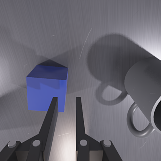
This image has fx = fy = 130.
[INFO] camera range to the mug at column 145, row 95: 16.2 cm.
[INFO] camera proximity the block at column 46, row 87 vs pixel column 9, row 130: The block at column 46, row 87.
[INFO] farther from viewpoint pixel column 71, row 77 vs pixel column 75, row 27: Pixel column 71, row 77.
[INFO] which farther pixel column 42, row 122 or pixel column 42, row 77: Pixel column 42, row 122.
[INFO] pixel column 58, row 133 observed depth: 26.8 cm.
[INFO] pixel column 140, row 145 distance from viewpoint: 29.0 cm.
